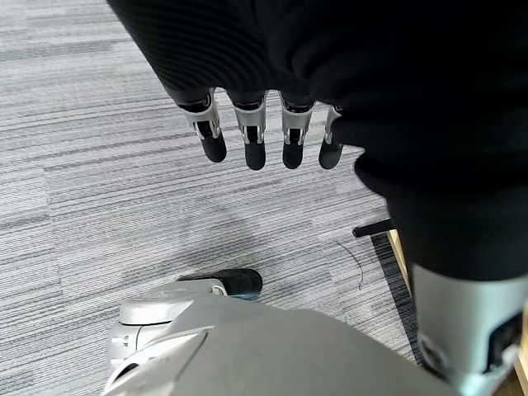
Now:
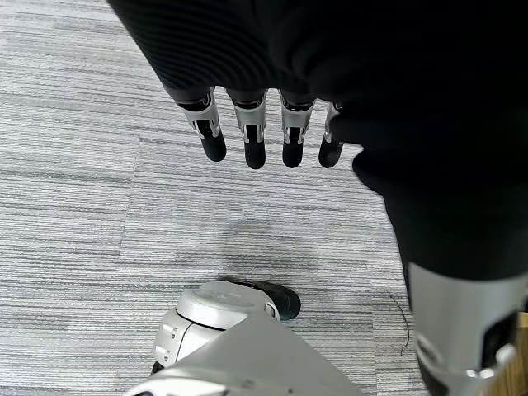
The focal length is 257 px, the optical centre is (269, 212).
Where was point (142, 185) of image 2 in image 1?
[62, 215]
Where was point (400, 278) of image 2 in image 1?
[342, 226]
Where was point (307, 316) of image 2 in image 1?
[271, 286]
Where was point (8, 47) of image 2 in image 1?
out of view
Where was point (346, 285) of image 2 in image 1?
[299, 247]
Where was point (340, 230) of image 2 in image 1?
[280, 200]
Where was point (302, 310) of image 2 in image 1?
[265, 283]
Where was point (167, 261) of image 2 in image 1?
[116, 284]
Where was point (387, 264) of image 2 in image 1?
[328, 217]
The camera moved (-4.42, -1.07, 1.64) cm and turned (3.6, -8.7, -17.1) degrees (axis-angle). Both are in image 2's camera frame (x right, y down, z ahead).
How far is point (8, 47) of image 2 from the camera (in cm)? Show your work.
Match in image 1: out of view, so can't triangulate
Depth by eye ~ 59.6 cm
